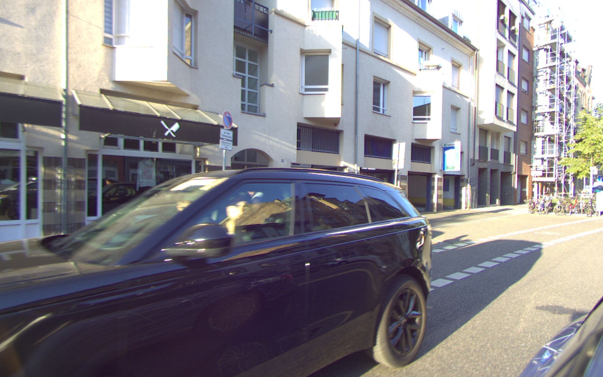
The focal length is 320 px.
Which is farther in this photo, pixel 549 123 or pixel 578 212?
pixel 549 123

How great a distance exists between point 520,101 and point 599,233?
70.6ft

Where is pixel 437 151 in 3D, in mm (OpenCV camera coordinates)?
(7971, -2074, 19130)

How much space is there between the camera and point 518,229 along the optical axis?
473 inches

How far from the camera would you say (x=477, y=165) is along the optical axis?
2287 centimetres

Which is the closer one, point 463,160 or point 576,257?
point 576,257

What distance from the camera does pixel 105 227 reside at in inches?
102

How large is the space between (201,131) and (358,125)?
805cm

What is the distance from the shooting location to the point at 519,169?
1118 inches

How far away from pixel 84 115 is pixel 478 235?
37.6 ft

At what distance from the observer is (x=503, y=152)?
2608cm

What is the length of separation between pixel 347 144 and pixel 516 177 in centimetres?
2188

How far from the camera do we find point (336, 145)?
14832 millimetres

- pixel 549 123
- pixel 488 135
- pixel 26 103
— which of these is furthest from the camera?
pixel 549 123

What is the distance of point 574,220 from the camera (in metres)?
15.4

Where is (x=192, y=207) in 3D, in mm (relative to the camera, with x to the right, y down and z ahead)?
(-957, 157, 2794)

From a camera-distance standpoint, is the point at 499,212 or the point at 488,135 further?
the point at 488,135

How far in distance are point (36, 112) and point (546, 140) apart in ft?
124

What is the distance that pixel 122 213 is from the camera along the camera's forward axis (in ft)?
9.20

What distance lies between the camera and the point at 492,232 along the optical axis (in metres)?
11.4

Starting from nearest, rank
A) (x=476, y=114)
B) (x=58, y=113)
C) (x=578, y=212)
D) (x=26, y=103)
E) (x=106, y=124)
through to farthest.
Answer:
(x=26, y=103)
(x=106, y=124)
(x=58, y=113)
(x=578, y=212)
(x=476, y=114)

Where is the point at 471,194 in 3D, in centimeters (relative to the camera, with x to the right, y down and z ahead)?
(1135, 37, 2188)

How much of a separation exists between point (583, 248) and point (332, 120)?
342 inches
